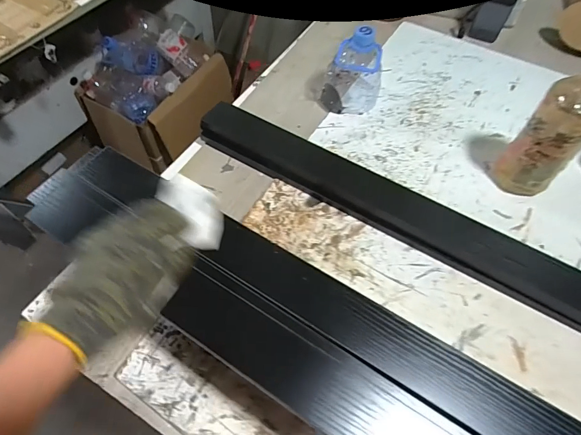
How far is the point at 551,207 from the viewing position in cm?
57.0

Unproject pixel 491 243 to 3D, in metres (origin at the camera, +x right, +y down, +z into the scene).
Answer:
(0.254, 0.033, 0.502)

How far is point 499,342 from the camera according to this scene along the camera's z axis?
464 mm

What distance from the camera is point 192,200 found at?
1.322ft

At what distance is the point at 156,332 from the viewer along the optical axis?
44.0 centimetres

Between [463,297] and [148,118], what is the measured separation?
3.549ft

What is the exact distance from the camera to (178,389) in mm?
408

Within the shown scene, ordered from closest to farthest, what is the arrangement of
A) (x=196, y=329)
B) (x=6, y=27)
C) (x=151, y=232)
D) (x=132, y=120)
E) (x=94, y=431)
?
(x=151, y=232), (x=196, y=329), (x=6, y=27), (x=94, y=431), (x=132, y=120)

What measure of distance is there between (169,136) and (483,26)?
0.932 meters

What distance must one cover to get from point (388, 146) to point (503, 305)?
0.284 meters

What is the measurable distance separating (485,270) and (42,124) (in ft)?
4.483

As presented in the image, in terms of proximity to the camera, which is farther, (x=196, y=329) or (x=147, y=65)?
(x=147, y=65)

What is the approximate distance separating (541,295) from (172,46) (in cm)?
125.0

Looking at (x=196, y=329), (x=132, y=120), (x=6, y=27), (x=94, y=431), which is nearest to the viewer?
(x=196, y=329)

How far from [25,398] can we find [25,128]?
1.250 meters

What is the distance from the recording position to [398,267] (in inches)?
19.93

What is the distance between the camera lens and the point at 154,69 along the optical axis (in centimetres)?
130.2

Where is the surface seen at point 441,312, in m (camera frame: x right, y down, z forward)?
(0.184, 0.116, 0.479)

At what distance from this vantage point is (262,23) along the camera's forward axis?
172.5 centimetres

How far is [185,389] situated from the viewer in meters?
0.409

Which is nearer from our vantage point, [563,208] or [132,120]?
[563,208]

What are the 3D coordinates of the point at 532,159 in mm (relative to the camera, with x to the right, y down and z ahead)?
(320, -77, 527)

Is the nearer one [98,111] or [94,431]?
[94,431]
